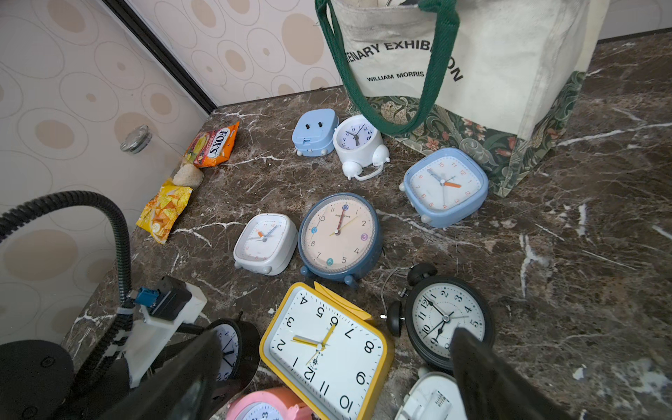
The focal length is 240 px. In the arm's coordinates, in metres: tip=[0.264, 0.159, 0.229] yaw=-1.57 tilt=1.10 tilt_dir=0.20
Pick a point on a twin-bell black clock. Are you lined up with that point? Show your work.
Twin-bell black clock: at (445, 320)
Going straight down, the gripper lands at: (407, 366)
Error right in the picture ≈ 0.049 m
Error up in the picture ≈ 0.035 m
Picture right, in the arm's axes = (cos(yaw), sin(yaw)) = (cos(-1.57), sin(-1.57)) = (0.001, -1.000)
Picture up, in the arm's axes = (-sin(yaw), cos(yaw)) = (1.000, 0.001)
Move = error right · picture right + error up · picture up = 0.049 · (0.001, -1.000) + 0.035 · (1.000, 0.001) = (0.035, -0.049) m
Target = tip + move = (0.264, 0.159) + (0.035, -0.049) = (0.299, 0.110) m
Length of the move = √(0.035² + (-0.049)²) = 0.060 m
Lined up (within 0.02 m)? 0.060 ≥ 0.02, so no
